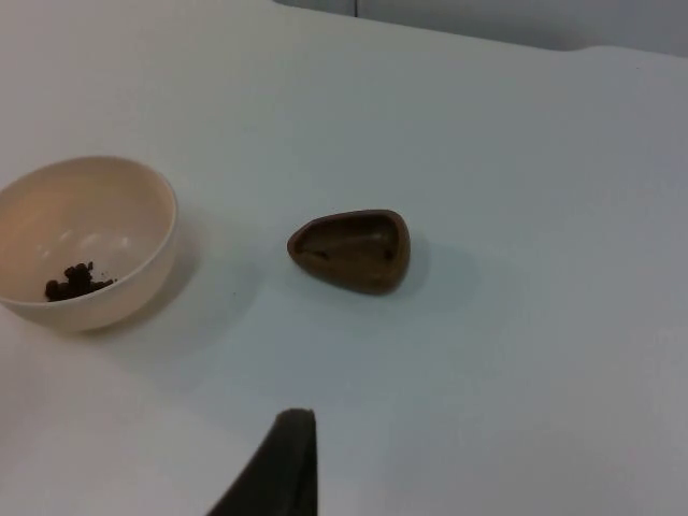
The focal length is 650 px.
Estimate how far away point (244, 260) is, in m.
0.528
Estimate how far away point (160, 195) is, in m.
0.496
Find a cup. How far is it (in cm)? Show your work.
Pixel: (353, 248)
Endpoints: (288, 252), (410, 252)
Apparent size = 410 − 288 = 122 px
Actual size ≈ 9.4 cm
Distance from the camera = focal length × actual size ÷ apparent size = 650 × 9.4 ÷ 122 = 50.1 cm
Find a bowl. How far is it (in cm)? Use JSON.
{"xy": [86, 242], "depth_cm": 53.4}
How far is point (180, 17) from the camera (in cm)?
79.3
